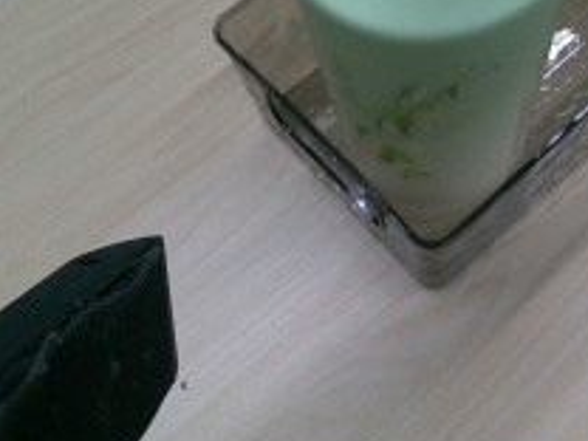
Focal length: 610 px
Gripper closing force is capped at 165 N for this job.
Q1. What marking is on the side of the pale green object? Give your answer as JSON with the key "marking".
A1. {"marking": "a plant design with green leaves"}

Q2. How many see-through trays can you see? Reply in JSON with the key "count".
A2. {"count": 1}

Q3. Find the real distance, not the image one, between the bottle near <431, 26> and point <334, 357>. (Unit: centimetres) Leave out the unit.
A3. 19.3

Q4. The bottle near <431, 26> or point <501, 306>: which one is nearer the camera?
A4. bottle near <431, 26>

Q5. Estimate how far point <425, 380> lies from point <493, 24> in the physical scene. (Unit: centimetres) Leave out the unit.
A5. 19.0

Q6. What is the distance between the camera and point <493, 24> (centimetres)? Leave out the unit.
A6. 15.2

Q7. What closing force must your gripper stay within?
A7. The closing force is capped at 165 N.

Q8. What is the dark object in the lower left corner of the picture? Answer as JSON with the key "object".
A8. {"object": "a black gripper finger"}

